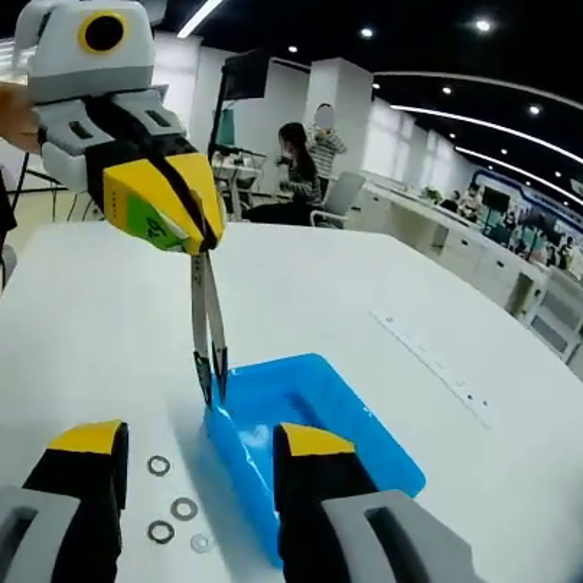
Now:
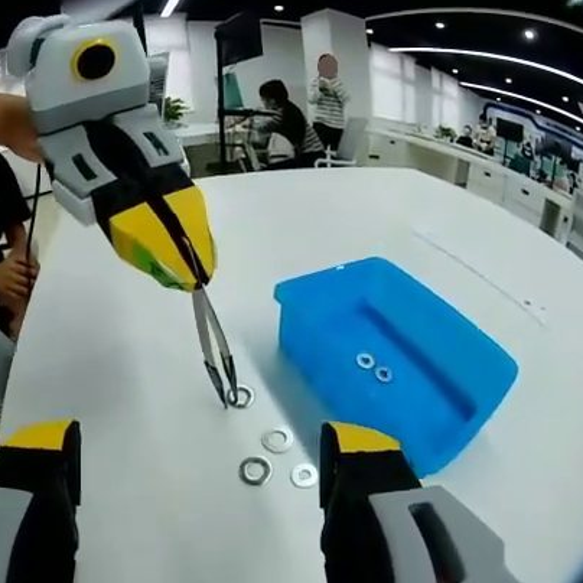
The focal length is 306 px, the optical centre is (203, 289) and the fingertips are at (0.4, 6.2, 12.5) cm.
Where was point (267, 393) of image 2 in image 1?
[183, 467]
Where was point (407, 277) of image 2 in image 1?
[336, 377]
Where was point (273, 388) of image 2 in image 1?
[189, 464]
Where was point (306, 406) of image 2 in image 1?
[217, 484]
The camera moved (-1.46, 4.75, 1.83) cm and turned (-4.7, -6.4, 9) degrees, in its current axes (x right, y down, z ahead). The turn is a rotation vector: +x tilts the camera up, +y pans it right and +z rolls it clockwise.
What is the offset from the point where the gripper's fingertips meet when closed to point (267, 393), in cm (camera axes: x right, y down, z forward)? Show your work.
Same point in image 1: (183, 467)
Lens distortion: too large to triangulate
Depth by eye ~ 20.1 cm
Right of the camera ~ 4.5 cm
Down from the camera ~ 7.3 cm
Offset = (right, down, depth) - fingertips = (4.5, 7.3, 20.1) - (0.4, 6.2, 12.5) = (4.1, 1.1, 7.6) cm
Between the fingers? no
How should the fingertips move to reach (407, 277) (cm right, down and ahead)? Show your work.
Same point in image 1: (336, 377)
Lens distortion: too large to triangulate
Depth by eye ~ 21.7 cm
Right of the camera ~ 17.3 cm
Down from the camera ~ -1.0 cm
Offset = (right, down, depth) - fingertips = (17.3, -1.0, 21.7) - (0.4, 6.2, 12.5) = (16.9, -7.2, 9.2) cm
Between the fingers? no
